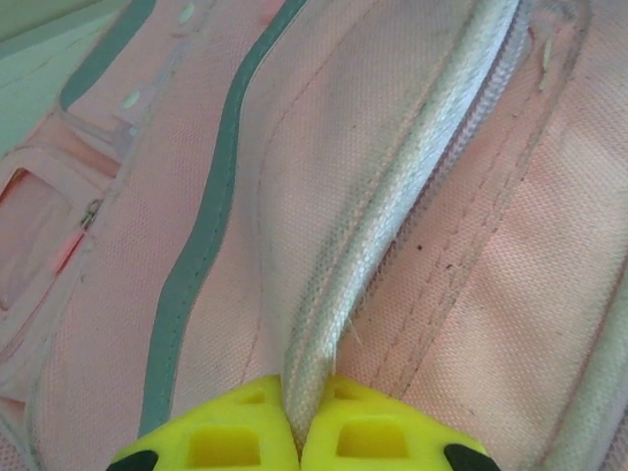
Next: the backpack located at (500, 301) or point (327, 445), which is closer to the camera?
a: the backpack located at (500, 301) b: point (327, 445)
b: point (327, 445)
Next: point (551, 135) or point (28, 53), which is closer to the camera?
a: point (551, 135) b: point (28, 53)
a: point (551, 135)
Work out how far point (500, 344) is from the camera's viewpoint.
a: 9.3 cm b: 14.1 cm
a: 9.3 cm
Find the distance between point (536, 341) and the backpack located at (500, 301).
1.0 cm
How long would a straight line from point (28, 53) to point (480, 309) be?
a: 44.9 cm b: 20.6 cm
a: 44.9 cm
